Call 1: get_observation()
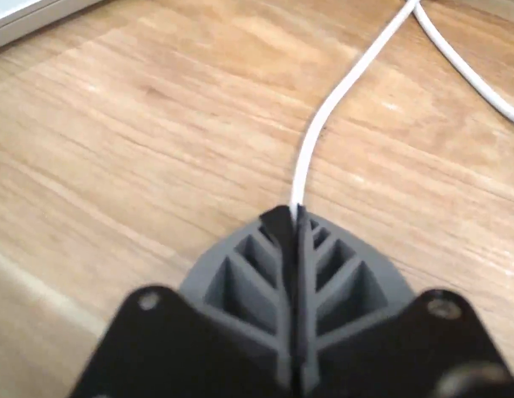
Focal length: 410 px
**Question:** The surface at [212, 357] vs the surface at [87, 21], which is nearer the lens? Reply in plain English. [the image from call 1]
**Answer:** The surface at [212, 357] is nearer.

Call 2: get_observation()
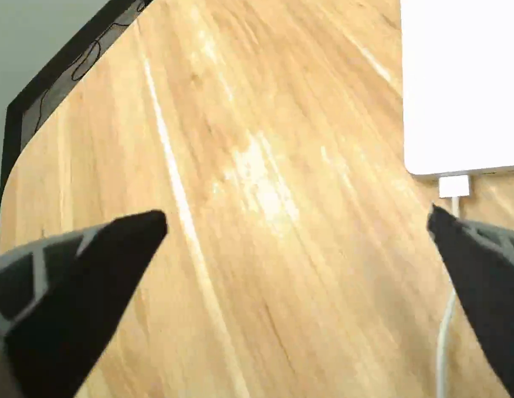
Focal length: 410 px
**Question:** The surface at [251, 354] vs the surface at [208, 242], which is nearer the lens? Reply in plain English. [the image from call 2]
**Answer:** The nearer one is the surface at [251, 354].

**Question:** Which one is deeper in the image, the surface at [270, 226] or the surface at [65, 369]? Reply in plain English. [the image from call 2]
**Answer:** The surface at [270, 226] is further away.

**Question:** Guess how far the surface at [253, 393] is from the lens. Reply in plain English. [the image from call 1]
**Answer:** It's about 6.4 centimeters away.

